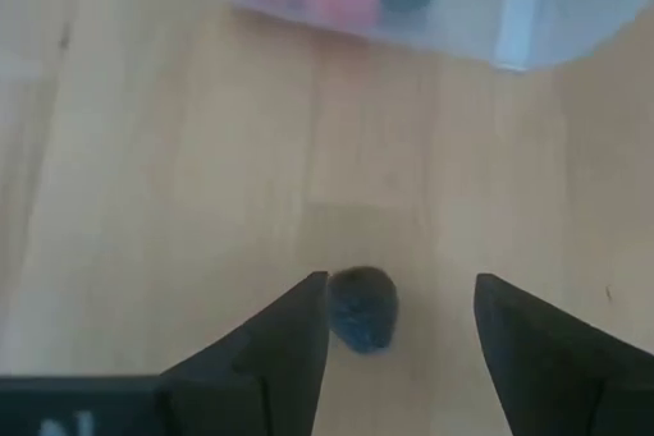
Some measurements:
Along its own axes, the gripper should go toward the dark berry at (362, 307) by 0.013 m to the left and 0.014 m down.
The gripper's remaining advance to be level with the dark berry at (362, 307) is 0.021 m.
